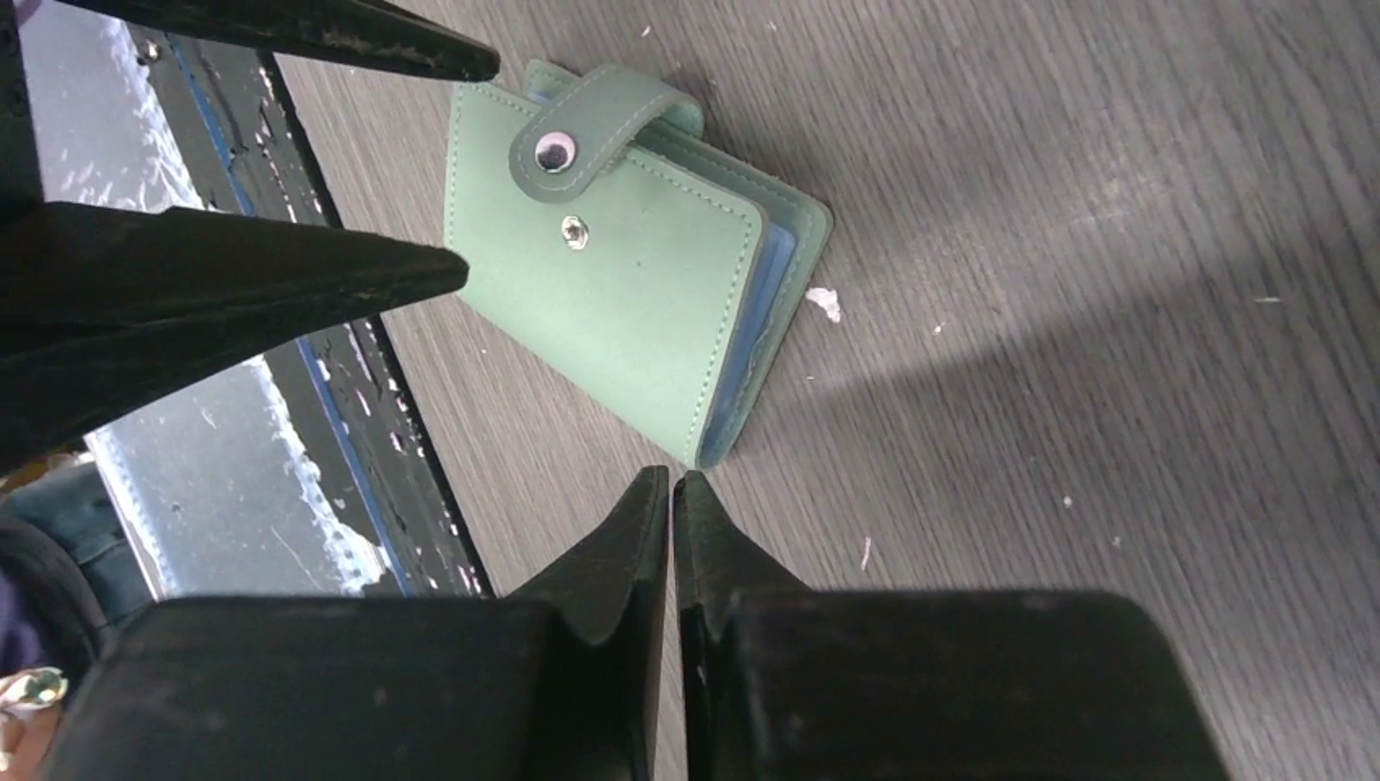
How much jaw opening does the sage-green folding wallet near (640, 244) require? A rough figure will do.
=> 79mm
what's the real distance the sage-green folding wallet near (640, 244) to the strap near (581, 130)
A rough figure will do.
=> 28mm
